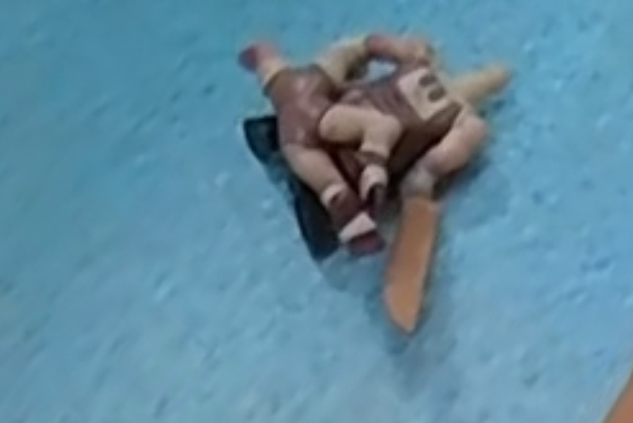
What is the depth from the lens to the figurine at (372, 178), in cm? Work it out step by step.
Edge pixels: (403, 34), (403, 332)
Actual span across the line of sight ≈ 6.8 cm
Span in pixels = 332 - 34 = 298 px
Focal length ≈ 1430 px
Distance from the camera = focal length * actual span / span in pixels = 1430 * 6.8 / 298 = 32.6 cm
